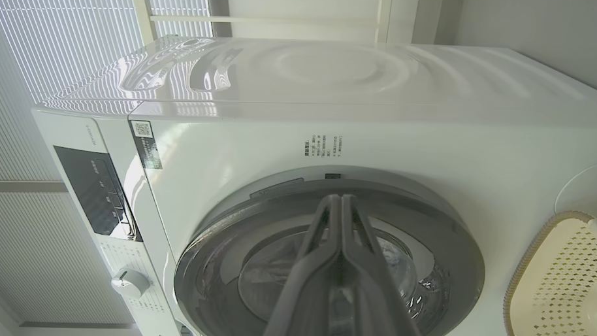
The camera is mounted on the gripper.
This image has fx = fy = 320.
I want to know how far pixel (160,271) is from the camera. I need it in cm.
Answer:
53.4 centimeters
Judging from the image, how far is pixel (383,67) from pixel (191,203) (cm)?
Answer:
42.7 centimeters
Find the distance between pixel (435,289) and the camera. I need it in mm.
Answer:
499 millimeters
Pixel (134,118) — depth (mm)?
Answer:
395 millimeters
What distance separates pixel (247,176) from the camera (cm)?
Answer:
43.3 centimeters
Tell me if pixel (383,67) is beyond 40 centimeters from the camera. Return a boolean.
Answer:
True
